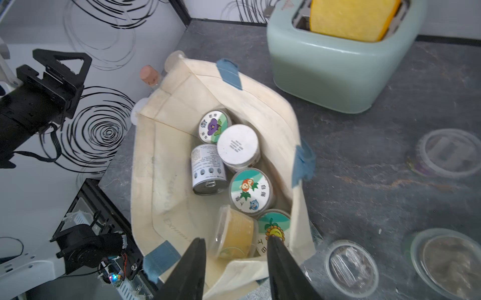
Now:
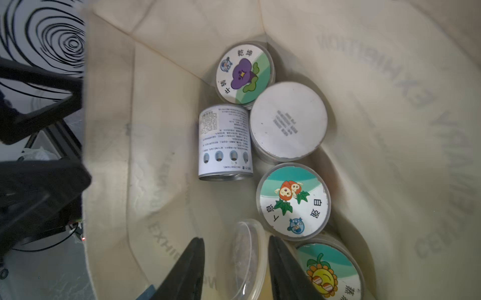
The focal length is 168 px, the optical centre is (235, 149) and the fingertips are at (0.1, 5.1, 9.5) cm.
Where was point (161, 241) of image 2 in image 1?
[171, 227]
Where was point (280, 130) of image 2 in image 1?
[233, 149]
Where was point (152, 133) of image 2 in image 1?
[164, 162]
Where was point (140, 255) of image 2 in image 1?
[159, 232]
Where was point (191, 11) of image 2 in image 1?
[179, 104]
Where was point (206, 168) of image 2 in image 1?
[196, 180]
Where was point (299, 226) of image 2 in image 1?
[255, 204]
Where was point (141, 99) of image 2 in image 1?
[158, 146]
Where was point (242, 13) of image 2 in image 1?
[204, 99]
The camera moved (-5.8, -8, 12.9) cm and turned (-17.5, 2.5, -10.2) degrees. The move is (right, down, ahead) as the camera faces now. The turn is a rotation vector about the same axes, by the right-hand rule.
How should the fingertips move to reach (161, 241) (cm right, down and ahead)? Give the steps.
In image 1: (171, 227)
Lens distortion: small
Without the rotation = (171, 227) rotated by (17.5, -2.5, 10.2) degrees = (160, 160)
Shift in y = 160 − 241 = -81 px
Pixels from centre = 160 − 149 = 11 px
Depth = (focal length × move down − pixels from centre × move ahead) ÷ shift = (168 × (-8) − 11 × 12.9) ÷ (-81) = (-1344 − 141.9) ÷ (-81) = -1485.9 ÷ (-81) = 18.3 cm
Right of the camera ≈ -8.0 cm
Down from the camera ≈ 9.3 cm
Offset = (right, down, depth) − fingertips = (-8.0, 9.3, 18.3) − (0.1, 5.1, 9.5) = (-8.1, 4.2, 8.8) cm
Between the fingers? no
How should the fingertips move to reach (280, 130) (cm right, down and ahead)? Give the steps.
In image 1: (233, 149)
Lens distortion: small
Without the rotation = (233, 149) rotated by (17.5, -2.5, 10.2) degrees = (230, 95)
Shift in x = 230 − 280 = -50 px
Pixels from centre = 230 − 235 = -5 px
Depth = (focal length × move right − pixels from centre × move ahead) ÷ shift = (168 × (-5.8) − (-5) × 12.9) ÷ (-50) = (-974.4 − (-64.5)) ÷ (-50) = -909.9 ÷ (-50) = 18.2 cm
Right of the camera = (x − centre x) × depth ÷ focal length = (280 − 235) × 18.2 ÷ 168 = 4.9 cm
Down from the camera = (y − centre y) × depth ÷ focal length = (130 − 149) × 18.2 ÷ 168 = -2.1 cm
Offset = (right, down, depth) − fingertips = (4.9, -2.1, 18.2) − (0.1, 5.1, 9.5) = (4.8, -7.2, 8.7) cm
Between the fingers? no
